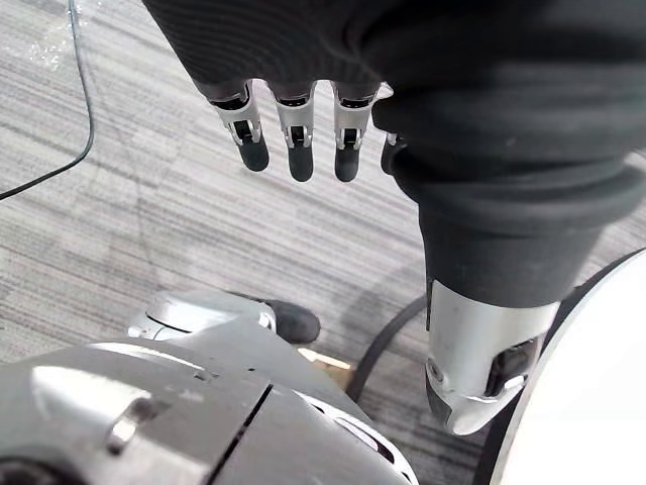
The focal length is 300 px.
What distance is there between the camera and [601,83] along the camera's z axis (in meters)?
0.041

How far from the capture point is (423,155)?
6.2 centimetres

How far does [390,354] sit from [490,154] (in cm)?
56.2

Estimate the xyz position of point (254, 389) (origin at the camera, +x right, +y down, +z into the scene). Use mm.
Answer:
(-28, 51, 112)

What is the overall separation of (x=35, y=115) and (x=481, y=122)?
0.785 m

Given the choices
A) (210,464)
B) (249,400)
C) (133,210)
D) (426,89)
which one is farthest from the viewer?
(133,210)

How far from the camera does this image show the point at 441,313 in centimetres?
7.8

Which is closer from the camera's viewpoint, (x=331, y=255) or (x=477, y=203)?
(x=477, y=203)

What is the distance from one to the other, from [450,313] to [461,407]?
0.033m

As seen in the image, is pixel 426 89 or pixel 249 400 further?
pixel 249 400

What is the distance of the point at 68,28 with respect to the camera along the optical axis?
1.928 ft

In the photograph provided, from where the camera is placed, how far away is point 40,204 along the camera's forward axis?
52.7cm

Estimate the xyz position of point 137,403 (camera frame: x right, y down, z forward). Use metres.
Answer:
(-0.054, 0.042, 0.084)

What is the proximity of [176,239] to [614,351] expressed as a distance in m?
0.623

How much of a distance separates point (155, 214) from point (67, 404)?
0.550 metres

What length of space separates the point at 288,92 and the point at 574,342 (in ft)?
1.085

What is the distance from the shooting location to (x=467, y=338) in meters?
0.075

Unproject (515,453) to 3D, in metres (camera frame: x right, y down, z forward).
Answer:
(0.150, 0.166, 0.249)

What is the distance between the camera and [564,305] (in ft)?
1.009

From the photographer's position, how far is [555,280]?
6.1 centimetres

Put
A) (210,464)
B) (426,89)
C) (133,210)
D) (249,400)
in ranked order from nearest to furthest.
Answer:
(426,89) < (210,464) < (249,400) < (133,210)

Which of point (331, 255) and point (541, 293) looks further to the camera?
point (331, 255)

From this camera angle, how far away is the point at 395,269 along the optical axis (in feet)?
1.995
